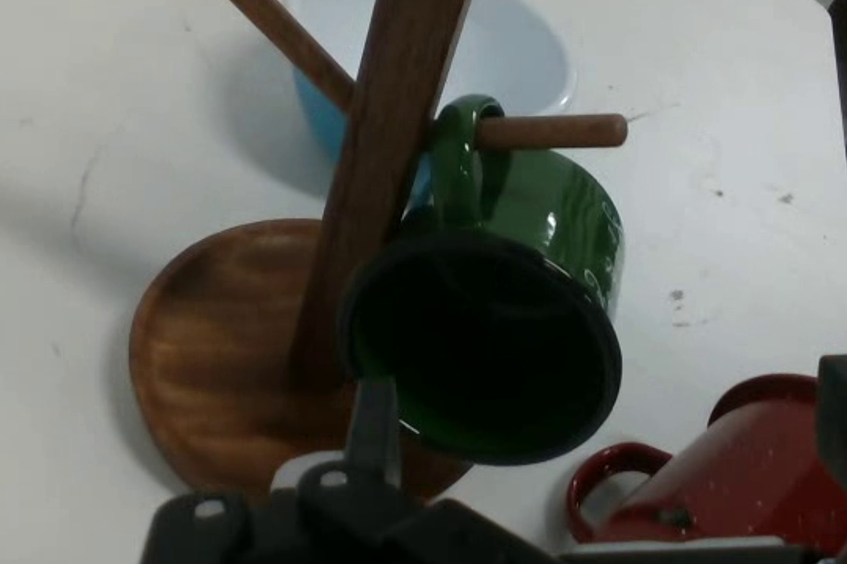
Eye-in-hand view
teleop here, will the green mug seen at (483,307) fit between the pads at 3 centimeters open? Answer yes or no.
no
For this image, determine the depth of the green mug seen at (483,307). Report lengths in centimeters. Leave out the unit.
35.4
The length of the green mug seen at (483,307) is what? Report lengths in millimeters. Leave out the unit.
107
